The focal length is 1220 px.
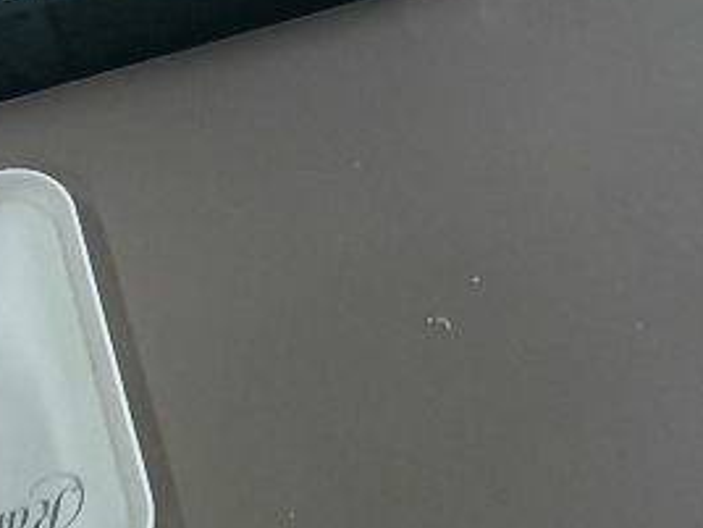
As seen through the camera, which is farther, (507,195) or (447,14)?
(447,14)

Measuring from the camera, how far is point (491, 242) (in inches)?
22.57

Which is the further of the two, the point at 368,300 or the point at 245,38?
the point at 245,38

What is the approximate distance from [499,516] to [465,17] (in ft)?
0.87

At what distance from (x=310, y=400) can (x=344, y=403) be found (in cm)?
1.5

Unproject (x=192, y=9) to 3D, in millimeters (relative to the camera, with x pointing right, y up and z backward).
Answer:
(-80, 128, -629)

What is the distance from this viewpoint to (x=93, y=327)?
21.80 inches

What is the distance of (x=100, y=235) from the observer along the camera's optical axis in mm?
588

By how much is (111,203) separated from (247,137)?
7.5 cm

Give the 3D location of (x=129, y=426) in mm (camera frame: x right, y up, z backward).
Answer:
(-97, -71, -527)

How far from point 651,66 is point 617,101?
26mm

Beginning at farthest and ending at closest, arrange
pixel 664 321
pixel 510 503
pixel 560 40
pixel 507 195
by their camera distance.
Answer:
pixel 560 40
pixel 507 195
pixel 664 321
pixel 510 503

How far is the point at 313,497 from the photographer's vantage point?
51.5cm

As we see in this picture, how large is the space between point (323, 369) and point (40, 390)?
12.8 centimetres

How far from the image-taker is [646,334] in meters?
0.55

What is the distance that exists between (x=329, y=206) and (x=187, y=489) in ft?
0.51

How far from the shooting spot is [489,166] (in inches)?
23.38

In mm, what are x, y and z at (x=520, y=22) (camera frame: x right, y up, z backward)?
(85, 121, -636)

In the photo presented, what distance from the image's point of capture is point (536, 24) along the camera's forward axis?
63.4 centimetres

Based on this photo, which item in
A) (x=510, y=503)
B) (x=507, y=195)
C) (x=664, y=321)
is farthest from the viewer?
(x=507, y=195)

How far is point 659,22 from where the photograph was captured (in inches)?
24.78

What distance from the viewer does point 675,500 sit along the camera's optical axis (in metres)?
0.51

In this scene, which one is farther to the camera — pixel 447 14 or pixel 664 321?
pixel 447 14
